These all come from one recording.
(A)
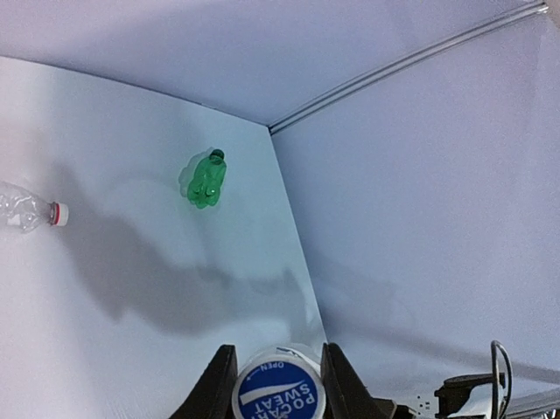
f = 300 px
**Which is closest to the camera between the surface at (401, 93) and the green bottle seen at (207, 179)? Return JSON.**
{"answer": "green bottle seen at (207, 179)"}

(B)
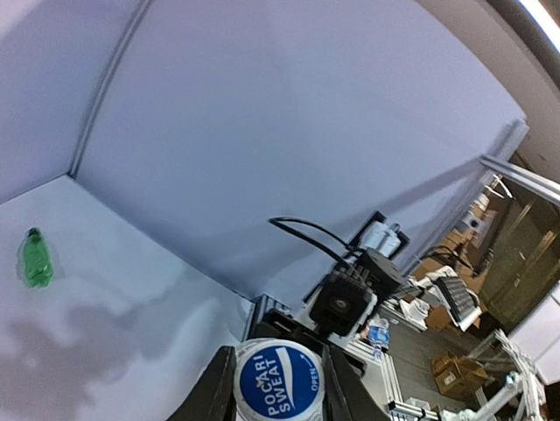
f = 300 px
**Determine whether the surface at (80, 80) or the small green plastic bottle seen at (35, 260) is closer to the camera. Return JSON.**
{"answer": "small green plastic bottle seen at (35, 260)"}

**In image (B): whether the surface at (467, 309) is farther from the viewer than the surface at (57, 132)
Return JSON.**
{"answer": true}

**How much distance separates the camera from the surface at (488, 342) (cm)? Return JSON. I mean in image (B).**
{"answer_cm": 254.0}

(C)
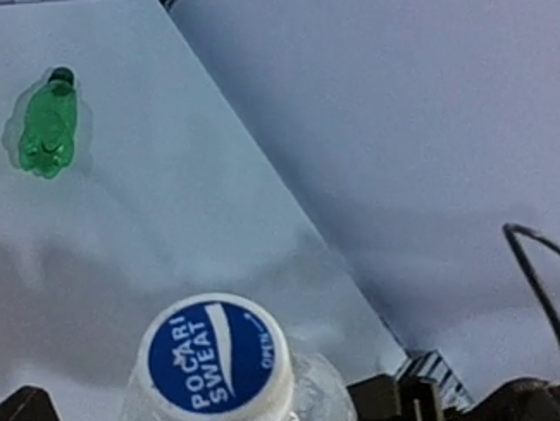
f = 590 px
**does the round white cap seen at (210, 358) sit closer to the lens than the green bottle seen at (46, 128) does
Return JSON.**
{"answer": true}

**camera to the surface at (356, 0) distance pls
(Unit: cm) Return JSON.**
{"answer_cm": 78.0}

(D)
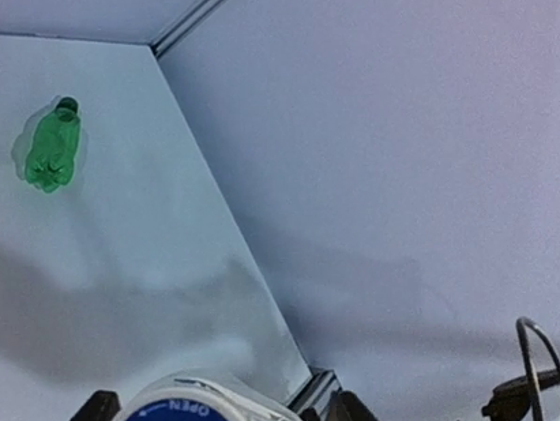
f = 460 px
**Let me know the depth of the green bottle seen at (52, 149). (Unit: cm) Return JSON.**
{"answer_cm": 51.4}

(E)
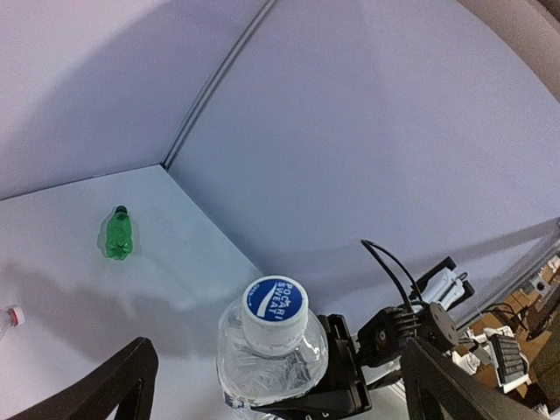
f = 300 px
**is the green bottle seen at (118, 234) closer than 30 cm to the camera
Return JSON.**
{"answer": false}

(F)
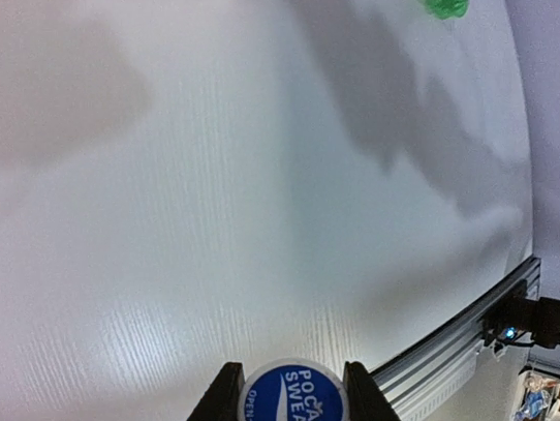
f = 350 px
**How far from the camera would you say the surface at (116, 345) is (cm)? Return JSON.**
{"answer_cm": 23.8}

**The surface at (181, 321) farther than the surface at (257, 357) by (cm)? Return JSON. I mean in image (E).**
{"answer_cm": 44.8}

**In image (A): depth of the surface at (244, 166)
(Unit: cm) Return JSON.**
{"answer_cm": 74.3}

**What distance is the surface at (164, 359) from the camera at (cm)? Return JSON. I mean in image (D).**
{"answer_cm": 58.1}

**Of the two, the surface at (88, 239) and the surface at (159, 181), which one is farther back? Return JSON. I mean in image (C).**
{"answer": "surface at (159, 181)"}

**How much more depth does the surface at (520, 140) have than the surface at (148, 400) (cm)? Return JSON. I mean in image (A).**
{"answer_cm": 21.2}

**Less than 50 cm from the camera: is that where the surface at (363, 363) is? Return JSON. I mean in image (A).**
{"answer": false}

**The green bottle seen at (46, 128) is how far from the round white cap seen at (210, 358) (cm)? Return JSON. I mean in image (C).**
{"answer_cm": 54.1}

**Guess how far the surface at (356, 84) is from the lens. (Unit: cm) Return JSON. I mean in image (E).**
{"answer_cm": 70.8}

